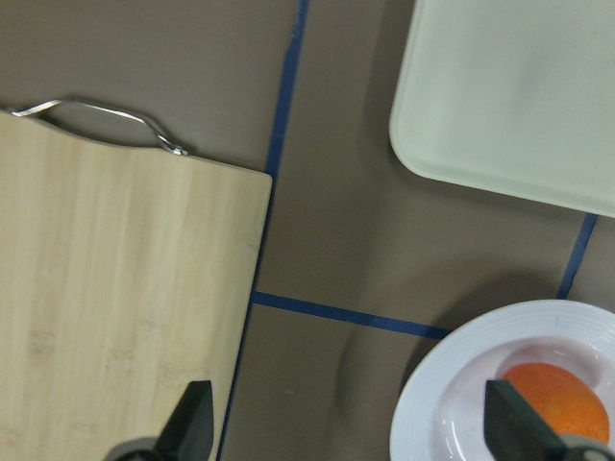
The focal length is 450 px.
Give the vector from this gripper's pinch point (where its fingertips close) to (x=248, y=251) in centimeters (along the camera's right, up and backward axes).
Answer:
(-5.7, 4.4, -16.3)

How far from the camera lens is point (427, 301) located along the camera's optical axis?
0.344 metres

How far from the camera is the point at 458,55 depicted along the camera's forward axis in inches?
11.87

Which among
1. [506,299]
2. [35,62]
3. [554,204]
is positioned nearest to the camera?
[35,62]

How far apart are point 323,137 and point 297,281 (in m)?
0.108

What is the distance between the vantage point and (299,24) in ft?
0.974

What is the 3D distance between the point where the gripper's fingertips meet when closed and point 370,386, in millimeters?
213

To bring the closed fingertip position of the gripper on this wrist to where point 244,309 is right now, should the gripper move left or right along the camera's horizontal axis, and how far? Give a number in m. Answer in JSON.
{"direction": "left", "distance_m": 0.061}

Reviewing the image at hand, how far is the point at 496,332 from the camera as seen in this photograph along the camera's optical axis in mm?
317

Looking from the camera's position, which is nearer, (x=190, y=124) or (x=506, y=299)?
(x=190, y=124)

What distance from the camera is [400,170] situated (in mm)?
321

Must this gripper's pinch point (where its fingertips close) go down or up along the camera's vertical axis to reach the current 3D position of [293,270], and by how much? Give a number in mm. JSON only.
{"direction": "up", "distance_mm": 29}

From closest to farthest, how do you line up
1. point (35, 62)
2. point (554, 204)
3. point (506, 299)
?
point (35, 62)
point (554, 204)
point (506, 299)

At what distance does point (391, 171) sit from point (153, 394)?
0.248 meters

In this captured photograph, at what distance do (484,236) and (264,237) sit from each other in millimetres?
164

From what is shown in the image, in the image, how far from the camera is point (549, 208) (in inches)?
13.05

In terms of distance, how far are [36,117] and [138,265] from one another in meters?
0.121

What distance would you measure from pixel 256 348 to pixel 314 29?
0.775ft

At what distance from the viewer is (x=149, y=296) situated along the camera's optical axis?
12.86 inches

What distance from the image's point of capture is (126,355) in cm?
33.6

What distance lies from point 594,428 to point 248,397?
24.6 cm

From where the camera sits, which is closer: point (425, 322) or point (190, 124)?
point (190, 124)

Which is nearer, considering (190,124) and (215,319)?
(190,124)

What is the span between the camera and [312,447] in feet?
1.212

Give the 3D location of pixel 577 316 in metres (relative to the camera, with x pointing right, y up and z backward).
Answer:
(0.190, -0.060, -0.316)

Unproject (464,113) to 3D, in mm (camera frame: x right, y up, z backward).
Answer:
(108, 83, -310)

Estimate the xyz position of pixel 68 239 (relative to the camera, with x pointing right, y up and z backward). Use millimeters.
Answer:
(-171, -5, -315)
